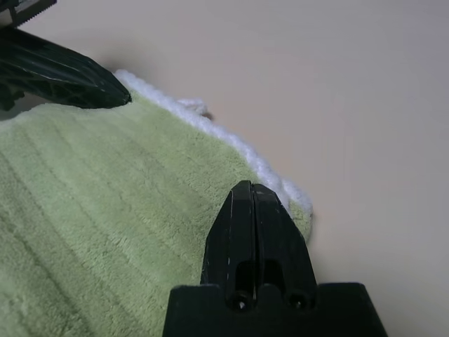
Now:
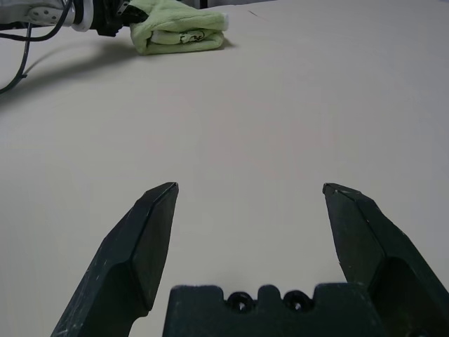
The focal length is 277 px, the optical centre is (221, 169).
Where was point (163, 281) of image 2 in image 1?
out of view
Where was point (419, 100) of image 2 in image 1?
[420, 37]
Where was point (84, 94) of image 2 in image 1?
out of view
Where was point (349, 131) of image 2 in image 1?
[360, 114]
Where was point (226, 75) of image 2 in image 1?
[142, 51]
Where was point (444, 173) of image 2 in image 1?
out of view
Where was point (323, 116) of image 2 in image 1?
[312, 94]
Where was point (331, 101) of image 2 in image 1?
[312, 64]
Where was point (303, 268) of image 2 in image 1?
out of view
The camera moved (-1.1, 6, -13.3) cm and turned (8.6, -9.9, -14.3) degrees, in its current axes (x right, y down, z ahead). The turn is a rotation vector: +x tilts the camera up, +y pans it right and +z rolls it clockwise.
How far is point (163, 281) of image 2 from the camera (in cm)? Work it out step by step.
In image 1: out of view, so can't triangulate
Depth by eye ≈ 17.2 cm
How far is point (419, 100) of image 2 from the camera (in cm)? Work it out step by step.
In image 1: (420, 37)
Lens distortion: small
Without the rotation = (420, 37) rotated by (-8.6, 9.9, 14.3) degrees = (517, 132)
Disparity in x = 517 - 419 = 98 px
Pixels from centre = 517 - 221 = 296 px
Depth = (focal length · move right - pixels from centre · move ahead) / disparity = (277 · (-1.1) - 296 · (-13.3)) / 98 = (-304.7 - (-3936.8)) / 98 = 3632.1 / 98 = 37.1 cm
